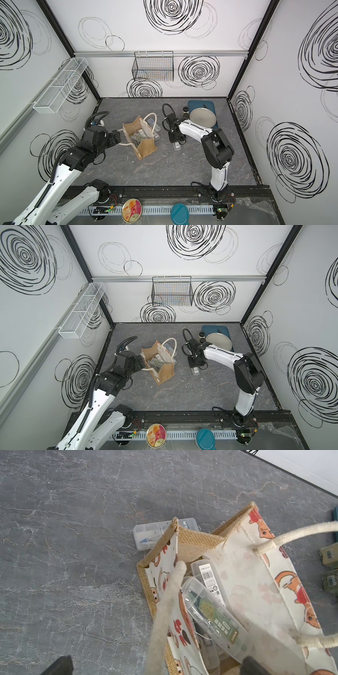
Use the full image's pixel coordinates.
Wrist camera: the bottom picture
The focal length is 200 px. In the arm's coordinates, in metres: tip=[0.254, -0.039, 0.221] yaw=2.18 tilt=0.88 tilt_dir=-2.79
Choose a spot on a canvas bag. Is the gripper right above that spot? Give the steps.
Canvas bag: at (257, 586)
Where the gripper would land: (113, 644)
Offset right in the picture ≈ 0.191 m
Offset up in the picture ≈ 0.071 m
Picture right, in the arm's axes = (cos(yaw), sin(yaw)) = (cos(2.18), sin(2.18)) = (-0.572, 0.820)
Picture up, in the arm's axes = (-sin(yaw), cos(yaw)) = (-0.820, -0.572)
Move = offset right * picture right + offset up * picture up = 0.191 * (-0.572, 0.820) + 0.071 * (-0.820, -0.572) = (-0.167, 0.116) m
New position = tip + move = (0.254, -0.039) + (-0.167, 0.116) = (0.087, 0.077) m
Length of the move = sqrt((-0.167)^2 + 0.116^2) = 0.203 m
Lined up (within 0.02 m)? 0.203 >= 0.02, so no
